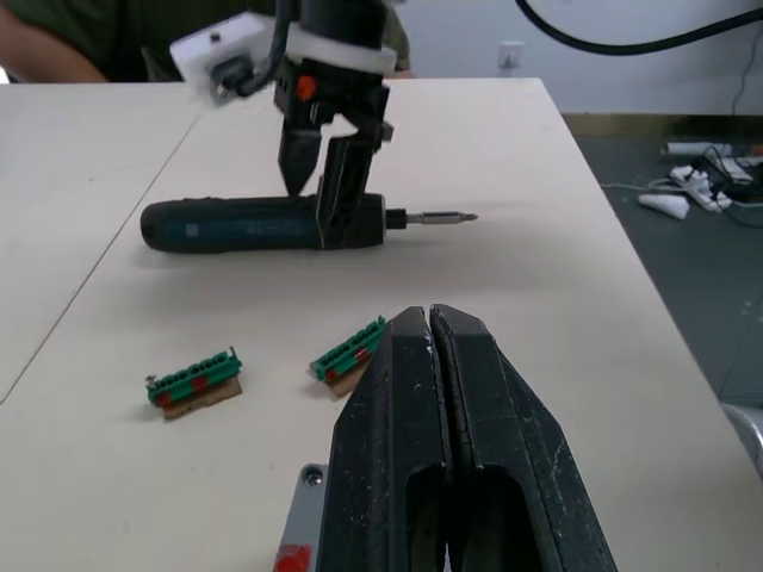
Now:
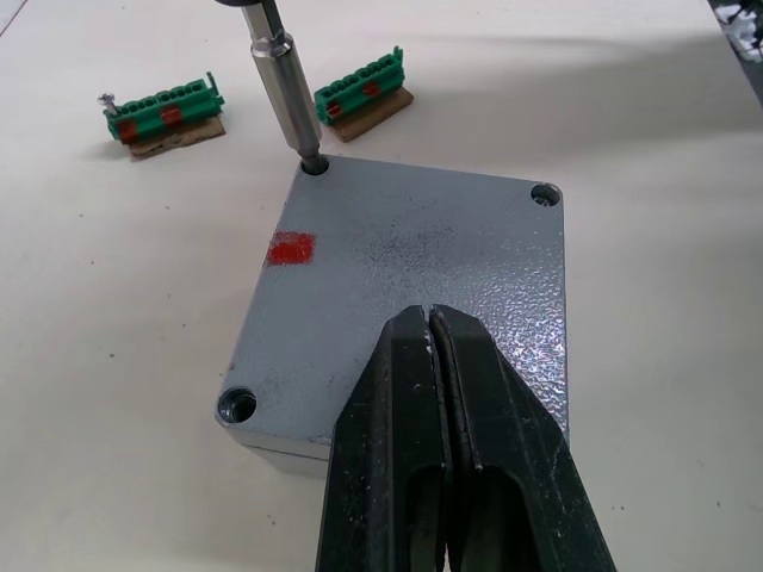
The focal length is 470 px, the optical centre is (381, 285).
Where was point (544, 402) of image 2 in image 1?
on the gripper
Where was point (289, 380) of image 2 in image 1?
out of view
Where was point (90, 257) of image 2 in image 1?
[124, 520]
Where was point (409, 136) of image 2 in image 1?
hidden
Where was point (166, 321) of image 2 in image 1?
out of view
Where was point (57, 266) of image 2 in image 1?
[96, 530]
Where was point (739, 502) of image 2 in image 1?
out of view
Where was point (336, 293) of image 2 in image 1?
out of view
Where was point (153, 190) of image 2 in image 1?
[180, 447]
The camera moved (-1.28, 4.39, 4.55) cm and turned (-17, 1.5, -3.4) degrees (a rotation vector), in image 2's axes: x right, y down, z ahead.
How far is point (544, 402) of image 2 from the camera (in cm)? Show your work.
In image 1: it moves with the camera, so can't triangulate
Depth by eye ≈ 9.3 cm
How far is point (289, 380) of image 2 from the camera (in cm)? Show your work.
In image 1: out of view, so can't triangulate
Depth by eye ≈ 9.6 cm
